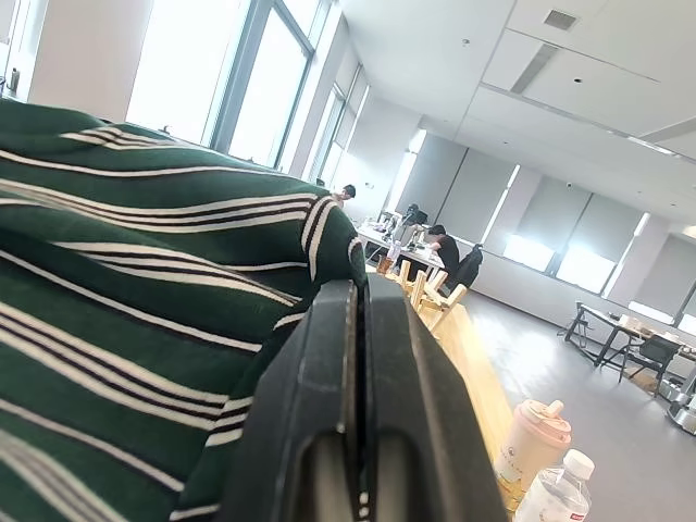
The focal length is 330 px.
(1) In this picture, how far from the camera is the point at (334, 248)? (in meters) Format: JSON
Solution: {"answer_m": 0.097}
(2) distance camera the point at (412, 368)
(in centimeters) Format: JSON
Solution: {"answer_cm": 6.3}
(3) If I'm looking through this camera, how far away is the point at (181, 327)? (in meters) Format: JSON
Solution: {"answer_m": 0.103}
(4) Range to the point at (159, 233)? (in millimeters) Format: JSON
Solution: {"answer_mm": 115}
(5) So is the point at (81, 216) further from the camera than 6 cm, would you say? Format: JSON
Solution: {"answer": true}
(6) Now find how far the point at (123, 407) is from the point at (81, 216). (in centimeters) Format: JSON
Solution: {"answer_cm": 6.6}
